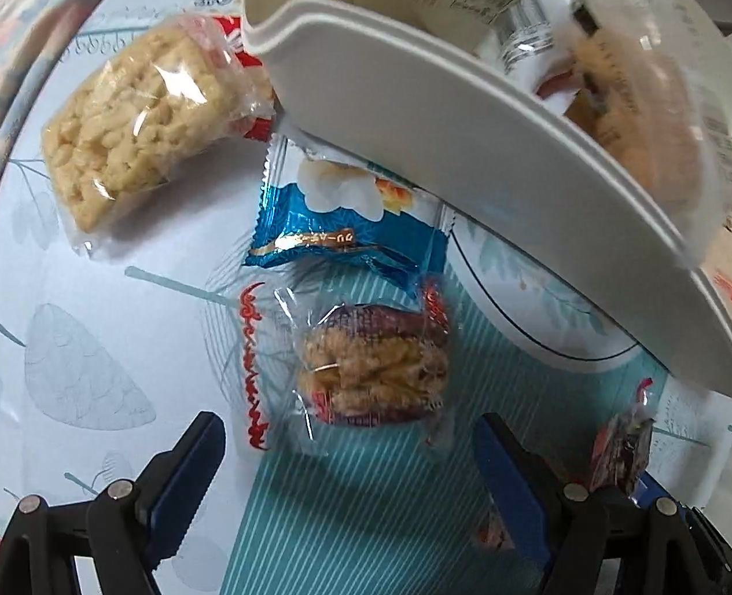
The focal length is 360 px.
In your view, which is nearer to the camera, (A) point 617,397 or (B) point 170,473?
(B) point 170,473

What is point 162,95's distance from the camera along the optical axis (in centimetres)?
9.6

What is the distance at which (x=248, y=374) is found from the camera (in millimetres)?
134

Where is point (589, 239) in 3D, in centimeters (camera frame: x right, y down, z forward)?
(7.3, -2.0, 9.9)

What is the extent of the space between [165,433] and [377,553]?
118 mm

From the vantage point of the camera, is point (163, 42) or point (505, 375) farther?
point (505, 375)

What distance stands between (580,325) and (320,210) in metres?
0.140

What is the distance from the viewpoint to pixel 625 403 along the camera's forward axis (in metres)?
0.167

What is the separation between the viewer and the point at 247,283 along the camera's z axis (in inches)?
5.41

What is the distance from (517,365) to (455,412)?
0.037 m

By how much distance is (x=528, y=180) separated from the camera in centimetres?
8.9

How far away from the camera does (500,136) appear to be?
2.98 inches

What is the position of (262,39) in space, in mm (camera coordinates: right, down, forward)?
(-25, -66, 70)

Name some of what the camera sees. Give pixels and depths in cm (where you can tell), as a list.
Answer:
- white bin (462, 122): 7.8 cm
- clear walnut-date pack (363, 370)
- blue wrapper (346, 226): 11.8 cm
- pale rice-crisp pack (138, 116): 9.7 cm

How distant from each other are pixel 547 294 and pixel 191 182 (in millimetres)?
170

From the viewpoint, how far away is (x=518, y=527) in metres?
0.071

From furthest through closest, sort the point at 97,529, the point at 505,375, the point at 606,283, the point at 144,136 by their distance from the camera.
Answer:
1. the point at 505,375
2. the point at 606,283
3. the point at 144,136
4. the point at 97,529

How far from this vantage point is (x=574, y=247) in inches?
4.40
